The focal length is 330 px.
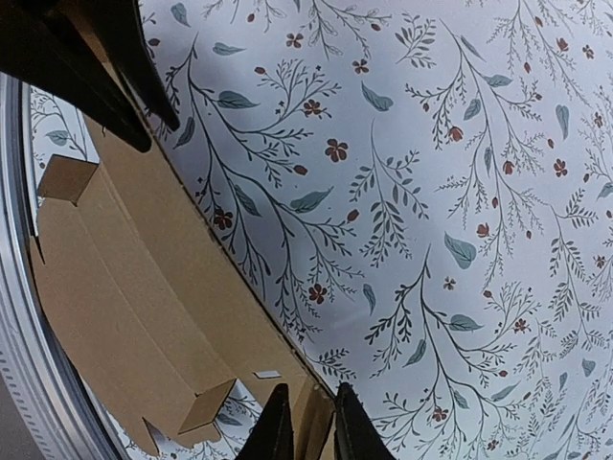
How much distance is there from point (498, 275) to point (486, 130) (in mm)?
116

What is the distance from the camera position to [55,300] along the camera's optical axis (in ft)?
0.80

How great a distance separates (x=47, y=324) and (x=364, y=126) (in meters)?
0.36

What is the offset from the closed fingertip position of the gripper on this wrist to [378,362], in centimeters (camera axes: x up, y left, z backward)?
(-5.4, -5.5, -14.8)

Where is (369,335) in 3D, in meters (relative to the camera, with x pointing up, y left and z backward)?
(-0.082, -0.047, -0.240)

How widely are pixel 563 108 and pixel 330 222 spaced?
0.24 m

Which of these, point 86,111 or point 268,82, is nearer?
point 86,111

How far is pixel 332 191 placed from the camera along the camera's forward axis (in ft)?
0.76

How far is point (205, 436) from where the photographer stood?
0.24m

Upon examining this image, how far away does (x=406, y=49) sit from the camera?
0.22 metres

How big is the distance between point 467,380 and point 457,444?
7.7 cm

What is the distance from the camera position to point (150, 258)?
21.8 cm

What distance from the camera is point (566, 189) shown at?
22.5cm

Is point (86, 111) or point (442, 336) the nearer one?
point (86, 111)

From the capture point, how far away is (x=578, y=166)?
223 millimetres

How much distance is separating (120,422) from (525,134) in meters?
0.46

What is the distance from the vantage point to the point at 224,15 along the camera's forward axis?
0.725 feet

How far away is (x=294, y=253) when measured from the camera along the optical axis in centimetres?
23.6

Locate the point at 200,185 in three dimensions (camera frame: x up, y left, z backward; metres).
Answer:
(0.032, 0.080, -0.233)

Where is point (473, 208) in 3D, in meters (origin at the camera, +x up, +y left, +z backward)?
(0.015, -0.127, -0.230)

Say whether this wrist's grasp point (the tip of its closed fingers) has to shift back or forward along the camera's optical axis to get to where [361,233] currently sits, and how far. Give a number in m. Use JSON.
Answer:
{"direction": "forward", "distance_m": 0.140}

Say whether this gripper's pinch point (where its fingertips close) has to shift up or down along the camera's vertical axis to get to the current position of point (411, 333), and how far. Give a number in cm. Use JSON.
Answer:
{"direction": "down", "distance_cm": 3.0}

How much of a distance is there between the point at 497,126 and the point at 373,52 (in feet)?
0.38

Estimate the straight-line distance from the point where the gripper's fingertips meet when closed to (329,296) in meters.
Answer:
0.14
